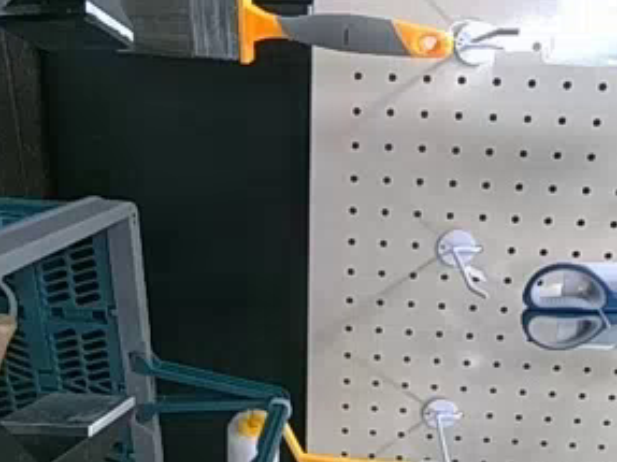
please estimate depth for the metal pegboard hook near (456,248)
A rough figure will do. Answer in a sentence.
From the lens, the metal pegboard hook near (456,248) is about 418mm away.
